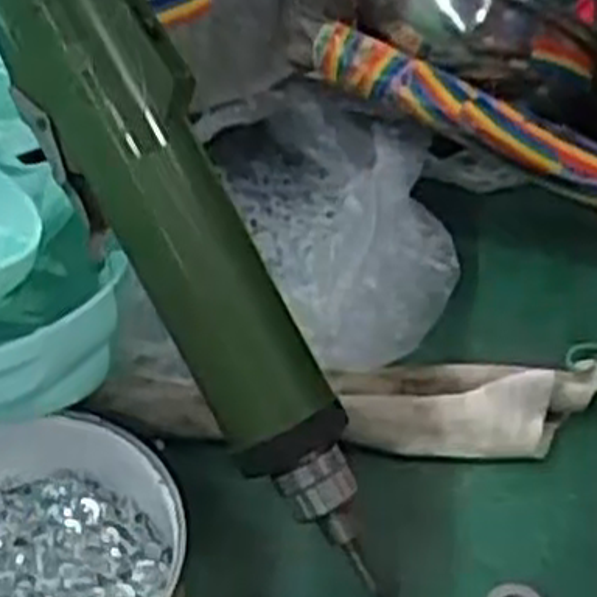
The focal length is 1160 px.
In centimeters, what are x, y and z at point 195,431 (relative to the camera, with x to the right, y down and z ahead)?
(-4.2, 5.4, 46.6)

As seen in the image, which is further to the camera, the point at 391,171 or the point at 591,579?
the point at 391,171

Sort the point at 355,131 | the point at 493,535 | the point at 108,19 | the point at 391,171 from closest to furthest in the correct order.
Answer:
the point at 108,19
the point at 493,535
the point at 391,171
the point at 355,131

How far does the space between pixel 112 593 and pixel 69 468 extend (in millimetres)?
73

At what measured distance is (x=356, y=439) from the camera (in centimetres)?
45.9

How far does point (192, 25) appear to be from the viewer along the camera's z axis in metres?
0.49

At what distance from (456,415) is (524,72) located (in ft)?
0.55

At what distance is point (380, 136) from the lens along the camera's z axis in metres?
0.55

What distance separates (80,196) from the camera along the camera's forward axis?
39.3 cm

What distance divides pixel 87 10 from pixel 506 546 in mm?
238

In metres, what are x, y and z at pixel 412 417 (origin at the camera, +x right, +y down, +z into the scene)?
(0.046, 0.048, 0.466)

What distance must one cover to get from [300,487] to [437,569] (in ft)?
0.21

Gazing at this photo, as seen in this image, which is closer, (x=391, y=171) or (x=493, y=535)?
(x=493, y=535)

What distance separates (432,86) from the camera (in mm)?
521

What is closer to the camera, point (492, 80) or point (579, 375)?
point (579, 375)

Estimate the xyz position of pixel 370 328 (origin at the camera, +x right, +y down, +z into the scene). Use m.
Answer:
(0.030, 0.013, 0.480)

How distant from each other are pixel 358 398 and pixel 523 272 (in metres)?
0.12

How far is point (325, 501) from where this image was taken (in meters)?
0.39

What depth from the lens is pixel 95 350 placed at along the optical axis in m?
0.39

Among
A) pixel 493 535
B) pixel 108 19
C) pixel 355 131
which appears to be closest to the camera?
pixel 108 19

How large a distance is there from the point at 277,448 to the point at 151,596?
0.06 metres

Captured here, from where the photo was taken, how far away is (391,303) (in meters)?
0.49

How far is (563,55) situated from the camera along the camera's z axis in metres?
0.54
